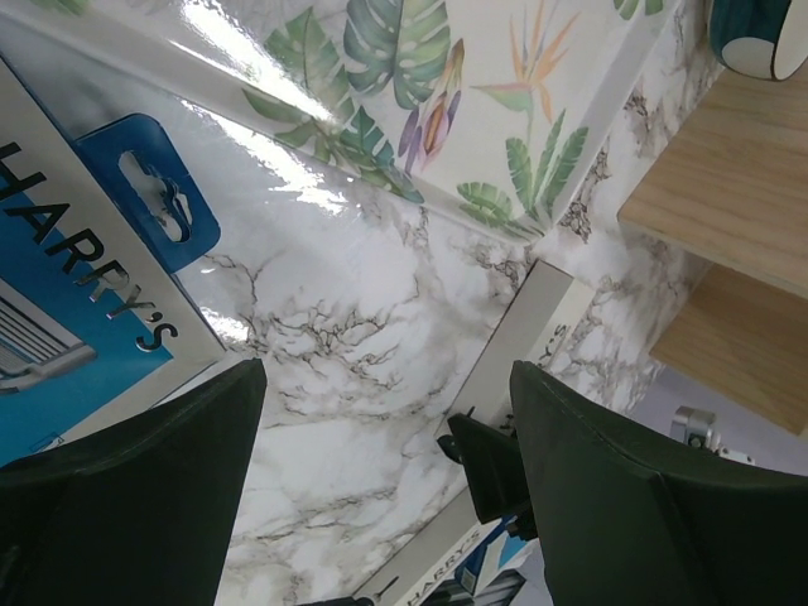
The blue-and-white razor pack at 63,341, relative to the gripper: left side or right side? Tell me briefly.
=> My answer: left.
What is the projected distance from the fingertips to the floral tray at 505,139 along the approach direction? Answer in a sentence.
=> That'd be 0.167m.
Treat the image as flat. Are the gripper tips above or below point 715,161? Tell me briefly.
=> In the image, the gripper tips are below point 715,161.
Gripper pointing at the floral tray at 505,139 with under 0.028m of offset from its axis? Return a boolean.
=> false
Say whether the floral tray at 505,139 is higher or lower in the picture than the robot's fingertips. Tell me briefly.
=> In the picture, the floral tray at 505,139 appears higher than the robot's fingertips.
